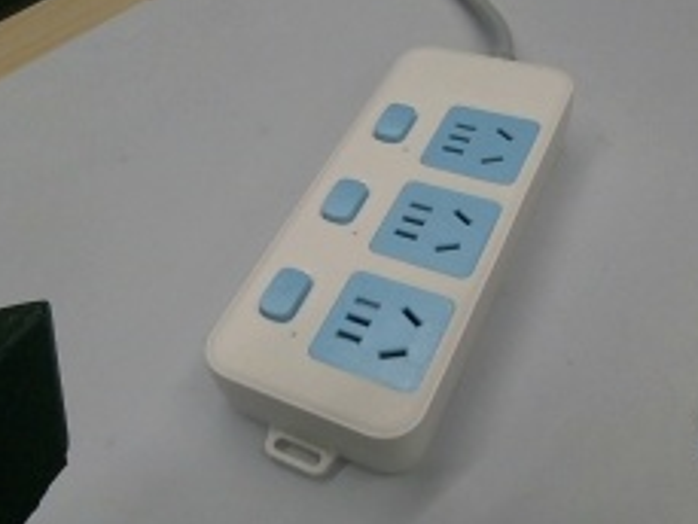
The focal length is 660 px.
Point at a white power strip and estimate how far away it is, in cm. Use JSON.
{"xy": [342, 336], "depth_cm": 19.6}
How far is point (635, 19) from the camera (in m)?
0.306
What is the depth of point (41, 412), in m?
0.085
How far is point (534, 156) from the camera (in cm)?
22.8
